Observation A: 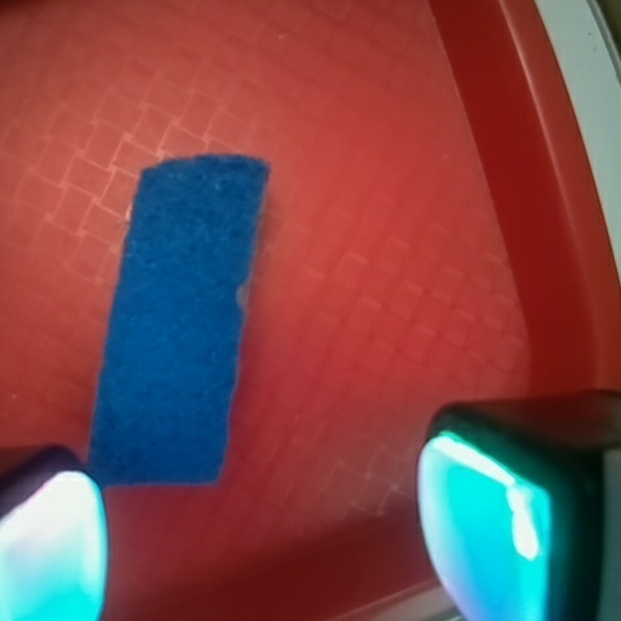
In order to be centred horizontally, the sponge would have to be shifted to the right.
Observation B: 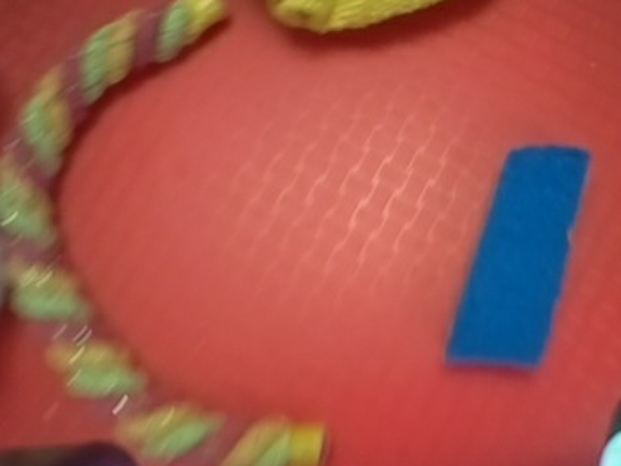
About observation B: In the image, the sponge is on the right.
